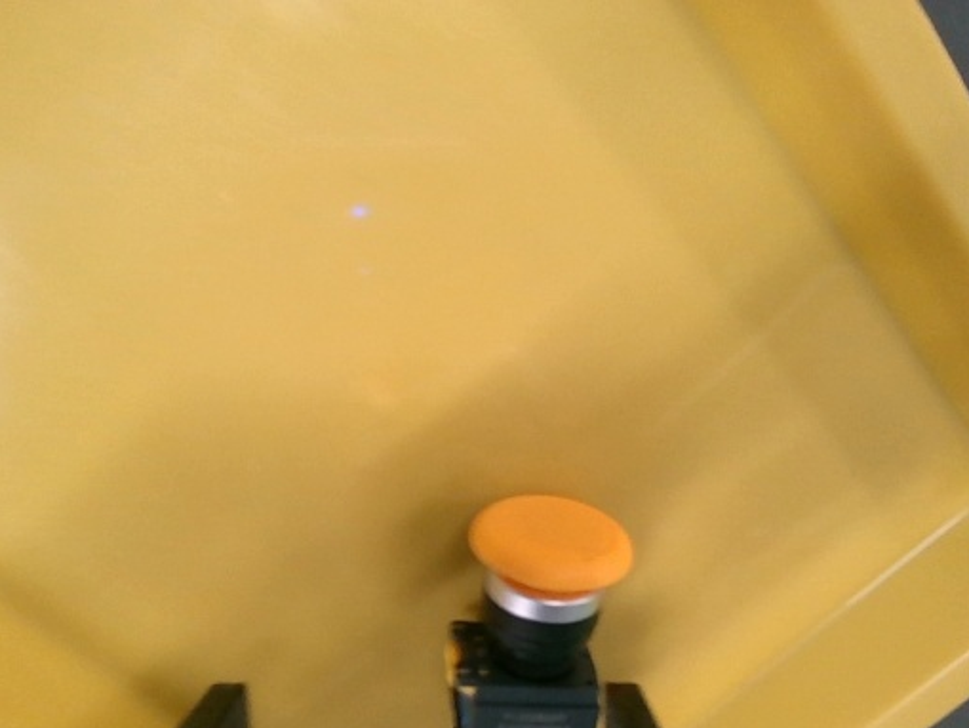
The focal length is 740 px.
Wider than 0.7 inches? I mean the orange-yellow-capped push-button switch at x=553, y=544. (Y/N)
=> Y
